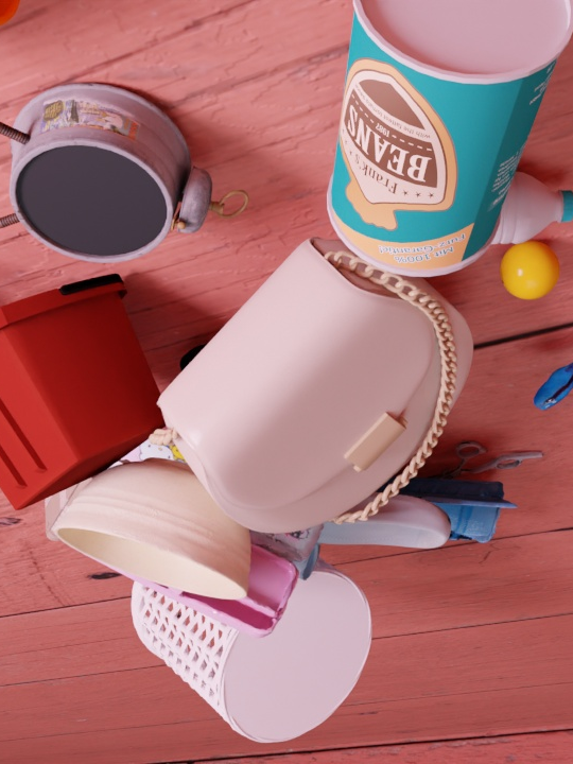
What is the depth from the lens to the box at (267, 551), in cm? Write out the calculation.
Edges: (115, 465), (311, 574)
True size parallel to the image plane ~ 18.8 cm
Size in pixels = sqrt((311 - 115)**2 + (574 - 465)**2) = 224 px
Focal length ~ 970 px
Distance = focal length * true size / size in pixels = 970 * 18.8 / 224 = 81.4 cm
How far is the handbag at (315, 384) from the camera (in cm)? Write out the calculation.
Edges: (429, 286), (221, 508)
True size parallel to the image plane ~ 21.5 cm
Size in pixels = sqrt((429 - 221)**2 + (508 - 286)**2) = 304 px
Distance = focal length * true size / size in pixels = 970 * 21.5 / 304 = 68.6 cm
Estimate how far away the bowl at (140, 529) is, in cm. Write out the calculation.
Edges: (58, 512), (250, 567)
True size parallel to the image plane ~ 15.1 cm
Size in pixels = sqrt((250 - 58)**2 + (567 - 512)**2) = 200 px
Distance = focal length * true size / size in pixels = 970 * 15.1 / 200 = 73.2 cm
